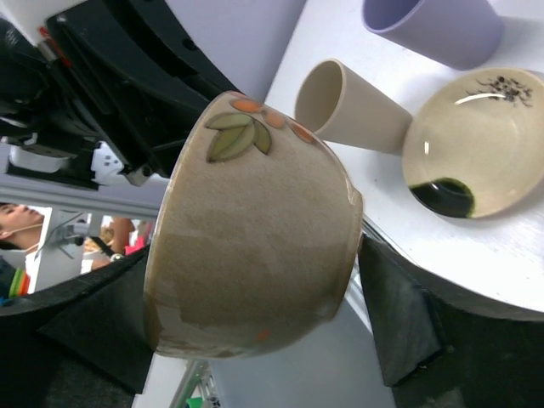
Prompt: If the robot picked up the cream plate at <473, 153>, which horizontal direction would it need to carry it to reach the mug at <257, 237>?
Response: left

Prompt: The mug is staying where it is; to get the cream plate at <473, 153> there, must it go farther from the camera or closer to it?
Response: closer

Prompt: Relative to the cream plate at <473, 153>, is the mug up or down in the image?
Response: down

